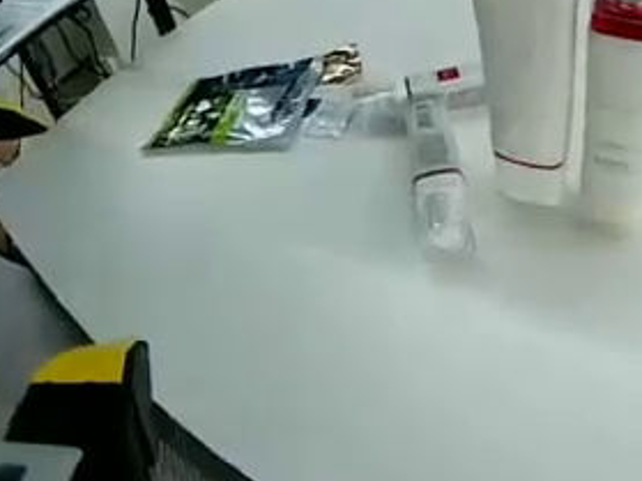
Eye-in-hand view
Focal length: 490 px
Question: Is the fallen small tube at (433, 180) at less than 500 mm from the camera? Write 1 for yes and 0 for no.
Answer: 1

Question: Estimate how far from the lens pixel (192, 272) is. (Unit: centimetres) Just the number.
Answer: 30.8

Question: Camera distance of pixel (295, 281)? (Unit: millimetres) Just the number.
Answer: 278

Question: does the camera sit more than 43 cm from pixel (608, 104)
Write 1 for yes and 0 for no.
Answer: 0

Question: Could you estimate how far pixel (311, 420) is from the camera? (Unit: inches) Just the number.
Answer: 8.8

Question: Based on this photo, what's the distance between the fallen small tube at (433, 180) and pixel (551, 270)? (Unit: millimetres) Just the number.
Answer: 81

